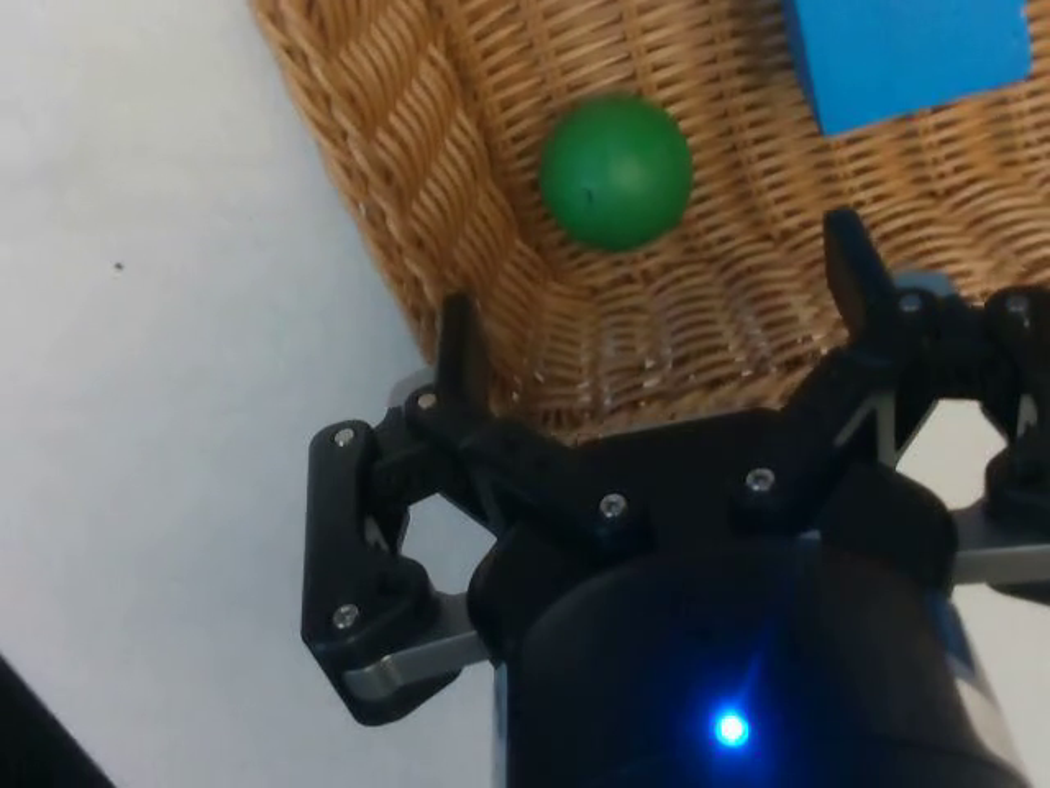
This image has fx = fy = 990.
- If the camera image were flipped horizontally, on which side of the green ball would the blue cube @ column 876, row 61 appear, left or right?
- Left
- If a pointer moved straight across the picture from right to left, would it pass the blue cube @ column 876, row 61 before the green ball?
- Yes
